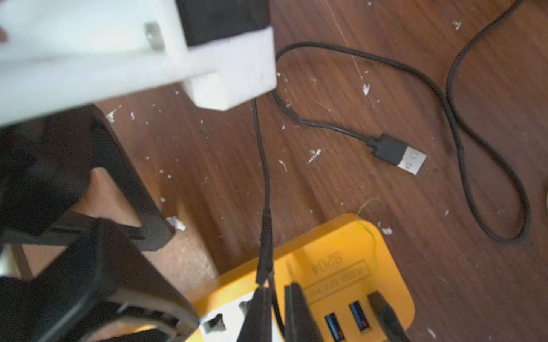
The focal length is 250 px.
Question: Distance of pixel <220, 295> from camera < 17 centimetres? Yes or no?
Answer: yes

Question: How far away from the viewer does pixel <423, 340> sit (cm)?
Answer: 14.5 centimetres

Question: Say the depth of pixel <369, 129>. I need it in cm.
Answer: 15.4 centimetres

